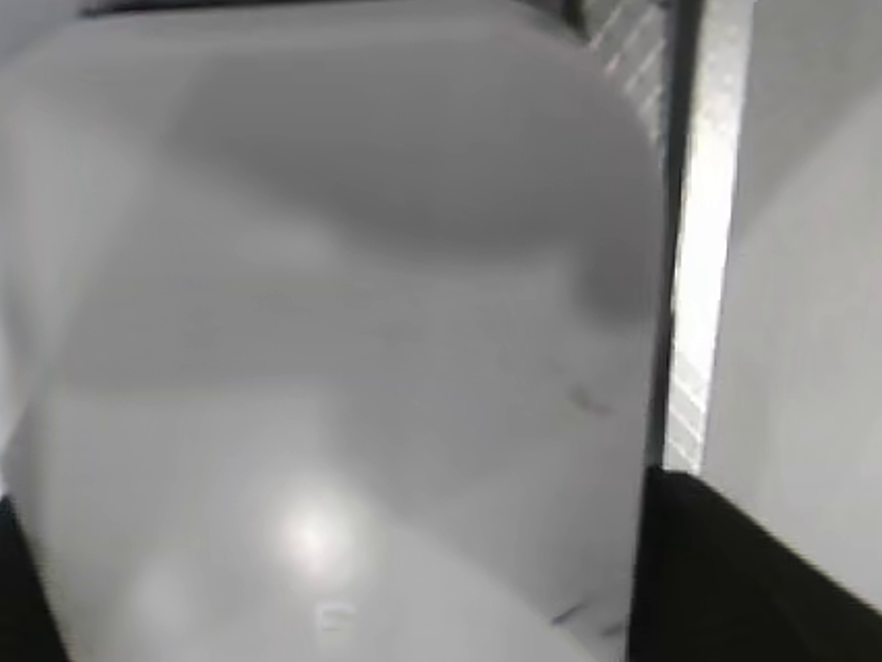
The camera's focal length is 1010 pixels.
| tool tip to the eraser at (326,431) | 3.5 cm |
